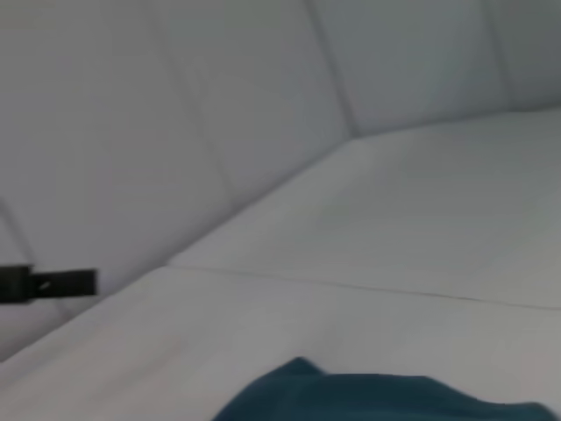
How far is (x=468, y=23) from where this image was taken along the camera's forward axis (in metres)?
0.980

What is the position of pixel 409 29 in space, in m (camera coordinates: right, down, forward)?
(0.246, -0.364, 1.062)

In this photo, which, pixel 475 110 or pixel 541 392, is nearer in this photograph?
pixel 541 392

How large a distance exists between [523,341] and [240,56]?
2.718ft

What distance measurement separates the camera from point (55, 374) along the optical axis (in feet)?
2.231

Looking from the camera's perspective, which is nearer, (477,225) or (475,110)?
(477,225)

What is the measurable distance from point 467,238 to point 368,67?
0.656 m

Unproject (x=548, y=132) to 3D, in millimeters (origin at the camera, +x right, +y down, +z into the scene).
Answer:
(412, -127, 841)

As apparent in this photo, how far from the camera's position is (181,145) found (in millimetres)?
998

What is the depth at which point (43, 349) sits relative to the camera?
774mm

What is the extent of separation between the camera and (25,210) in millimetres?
824

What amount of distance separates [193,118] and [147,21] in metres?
0.185

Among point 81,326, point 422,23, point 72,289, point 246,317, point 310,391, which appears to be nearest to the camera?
point 310,391

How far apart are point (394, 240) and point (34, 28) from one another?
24.83 inches

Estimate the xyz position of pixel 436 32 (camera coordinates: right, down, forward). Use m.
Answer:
(0.290, -0.345, 1.027)

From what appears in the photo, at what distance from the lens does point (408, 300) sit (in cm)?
53.5

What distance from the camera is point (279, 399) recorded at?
43.8 centimetres

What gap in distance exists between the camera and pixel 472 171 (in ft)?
2.634

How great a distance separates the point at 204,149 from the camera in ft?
3.380

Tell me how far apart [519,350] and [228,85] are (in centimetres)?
79.9

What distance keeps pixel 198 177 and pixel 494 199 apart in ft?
1.820

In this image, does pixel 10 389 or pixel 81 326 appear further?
pixel 81 326

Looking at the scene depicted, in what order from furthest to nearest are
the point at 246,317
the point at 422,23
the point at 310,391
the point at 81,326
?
the point at 422,23
the point at 81,326
the point at 246,317
the point at 310,391
